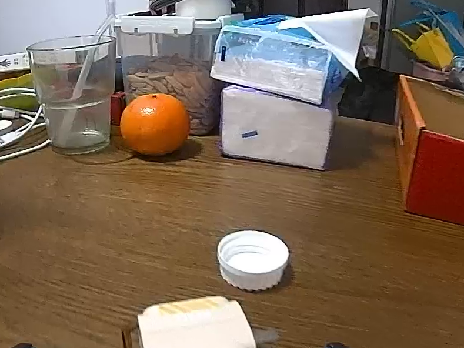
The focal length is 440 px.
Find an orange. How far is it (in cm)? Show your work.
Pixel: (154, 121)
Endpoints: (120, 124), (189, 124)
Size in the image = 189 - 120 = 69 px
Real size ~ 6.3 cm
Depth = focal length * real size / size in the image = 440 * 6.3 / 69 = 40.2 cm
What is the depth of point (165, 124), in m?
0.383
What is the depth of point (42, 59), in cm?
35.9
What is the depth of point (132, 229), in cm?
30.4
